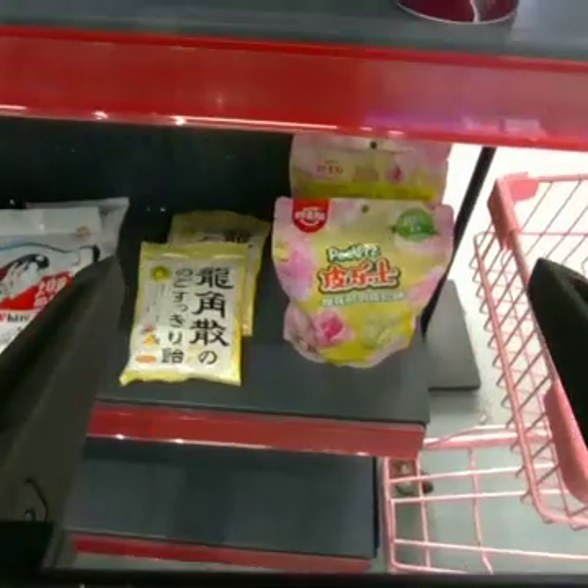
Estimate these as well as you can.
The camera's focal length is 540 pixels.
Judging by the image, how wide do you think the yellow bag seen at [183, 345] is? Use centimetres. 11.9
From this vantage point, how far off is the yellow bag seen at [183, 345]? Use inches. 23.5
